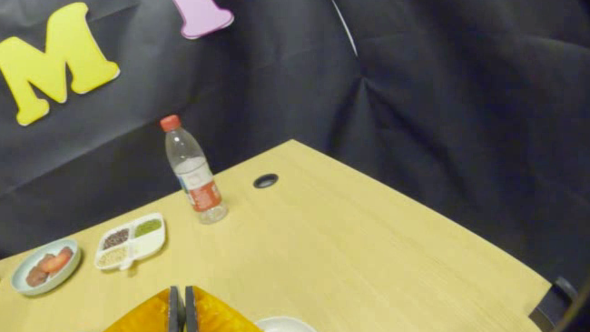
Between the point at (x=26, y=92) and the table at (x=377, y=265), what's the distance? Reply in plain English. The distance from the point at (x=26, y=92) to the table at (x=377, y=265) is 94.9 cm.
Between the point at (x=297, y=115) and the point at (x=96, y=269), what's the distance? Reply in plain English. The distance from the point at (x=297, y=115) to the point at (x=96, y=269) is 76.6 cm.
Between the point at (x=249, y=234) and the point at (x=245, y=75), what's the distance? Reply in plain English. The distance from the point at (x=249, y=234) to the point at (x=245, y=75) is 57.9 cm.
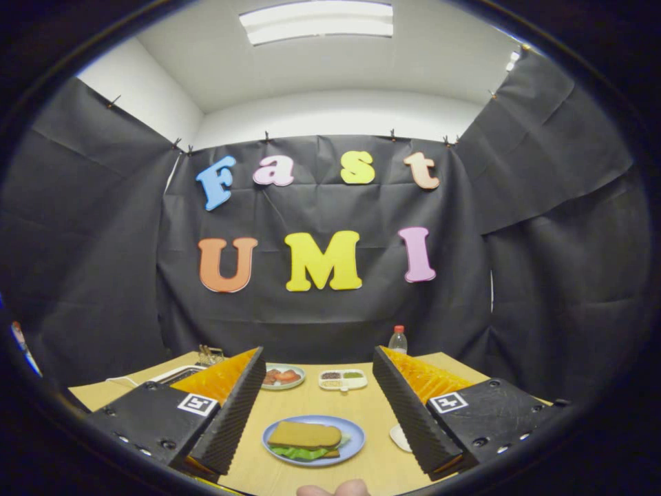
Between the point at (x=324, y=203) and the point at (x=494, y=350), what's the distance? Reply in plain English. The distance from the point at (x=324, y=203) to the point at (x=494, y=350) is 129.3 cm.
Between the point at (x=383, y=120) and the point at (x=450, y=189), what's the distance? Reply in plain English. The distance from the point at (x=383, y=120) to the point at (x=450, y=189) is 74.4 cm.
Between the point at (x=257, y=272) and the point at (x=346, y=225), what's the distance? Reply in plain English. The distance from the point at (x=257, y=272) to the point at (x=346, y=225) is 50.6 cm.
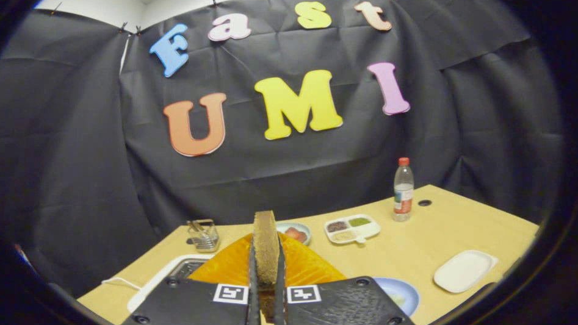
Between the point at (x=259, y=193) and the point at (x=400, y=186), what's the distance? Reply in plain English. The distance from the point at (x=259, y=193) to the point at (x=400, y=186) is 57.5 cm.
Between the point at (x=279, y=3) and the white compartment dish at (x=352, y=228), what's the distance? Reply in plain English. The distance from the point at (x=279, y=3) to the white compartment dish at (x=352, y=228) is 130.0 cm.
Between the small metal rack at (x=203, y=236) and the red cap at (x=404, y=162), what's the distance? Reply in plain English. The distance from the small metal rack at (x=203, y=236) to the red cap at (x=404, y=162) is 66.5 cm.
